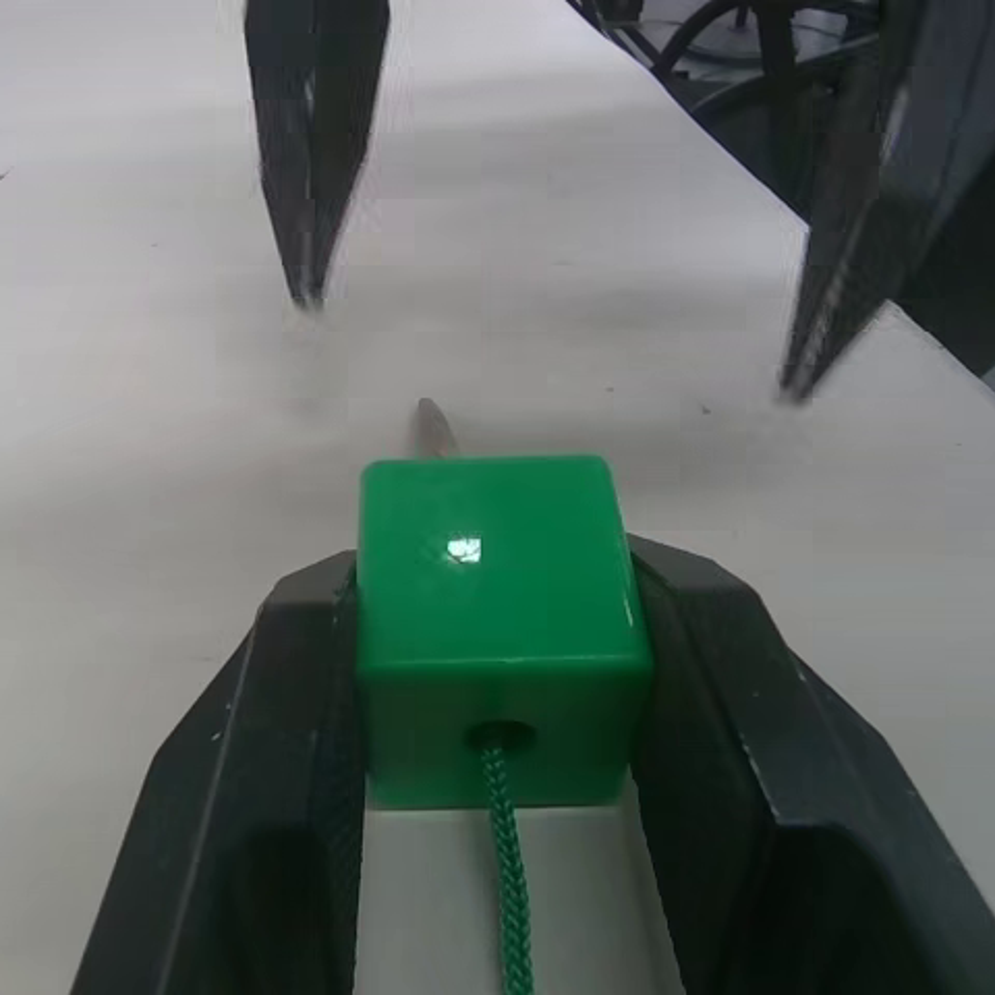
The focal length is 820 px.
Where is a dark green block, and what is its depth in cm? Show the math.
Location: (502, 593)
Edge pixels: (360, 636), (644, 628)
Size in pixels = √((644 − 360)² + (636 − 628)²) = 284 px
Actual size ≈ 2.7 cm
Depth = focal length × actual size / size in pixels = 820 × 2.7 / 284 = 7.8 cm
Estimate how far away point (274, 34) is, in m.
0.104
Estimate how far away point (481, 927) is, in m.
0.084
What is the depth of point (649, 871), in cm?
8.7
